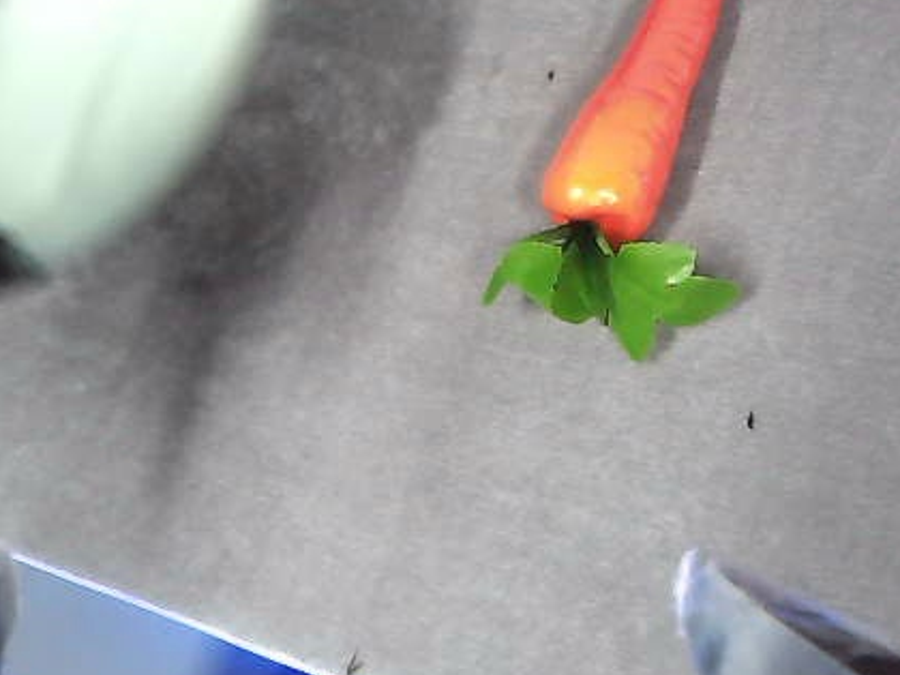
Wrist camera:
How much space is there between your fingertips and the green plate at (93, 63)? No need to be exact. Around 31 cm.
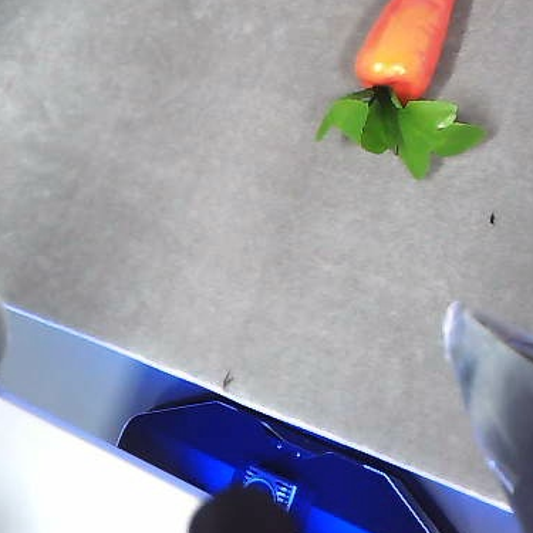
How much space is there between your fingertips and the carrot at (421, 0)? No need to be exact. Around 28 cm.
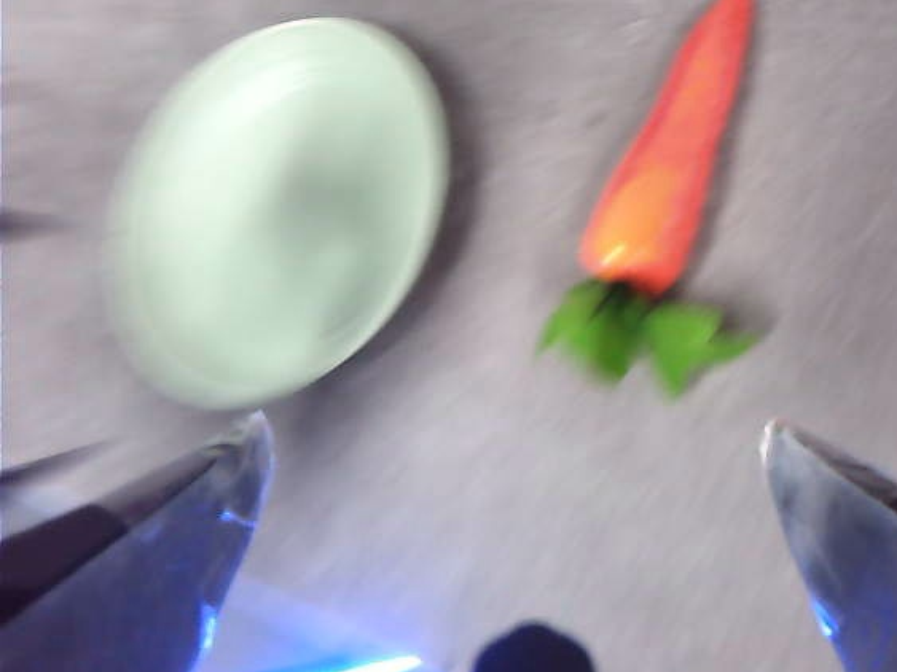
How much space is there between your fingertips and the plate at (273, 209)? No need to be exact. Around 30 cm.
